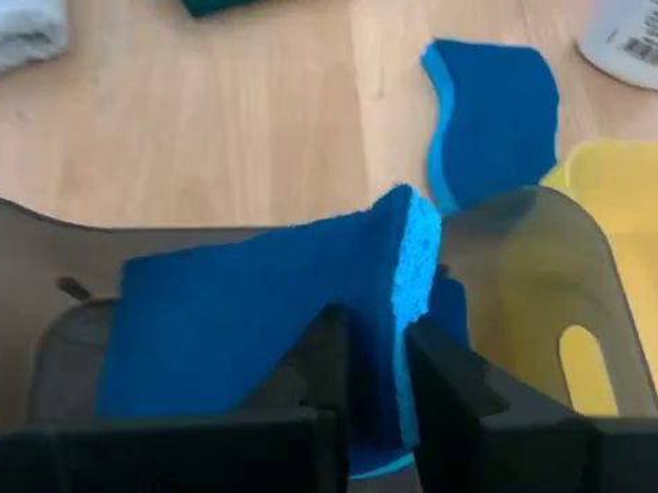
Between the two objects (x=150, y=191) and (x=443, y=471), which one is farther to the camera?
(x=150, y=191)

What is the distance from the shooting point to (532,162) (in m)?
0.217

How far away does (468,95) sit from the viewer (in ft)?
0.748

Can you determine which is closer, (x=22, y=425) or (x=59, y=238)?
(x=22, y=425)

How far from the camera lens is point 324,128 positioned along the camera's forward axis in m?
0.227

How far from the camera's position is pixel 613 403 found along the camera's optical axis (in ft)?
0.404

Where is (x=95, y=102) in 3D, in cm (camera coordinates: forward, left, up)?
(21.4, 11.3, 7.0)

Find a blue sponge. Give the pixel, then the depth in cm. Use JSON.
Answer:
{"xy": [303, 308], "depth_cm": 11.0}

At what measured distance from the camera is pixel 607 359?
0.406ft

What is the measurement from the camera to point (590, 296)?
133 millimetres

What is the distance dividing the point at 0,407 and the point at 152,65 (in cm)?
16.8

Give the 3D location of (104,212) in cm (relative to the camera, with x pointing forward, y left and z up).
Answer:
(19.5, 9.8, 1.5)

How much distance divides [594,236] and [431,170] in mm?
100

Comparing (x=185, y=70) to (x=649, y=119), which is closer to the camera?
(x=185, y=70)

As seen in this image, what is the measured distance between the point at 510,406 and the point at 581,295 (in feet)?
0.301

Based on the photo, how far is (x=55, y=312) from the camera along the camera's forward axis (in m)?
0.177

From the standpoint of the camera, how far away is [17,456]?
3.5 cm

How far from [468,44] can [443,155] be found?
77 millimetres
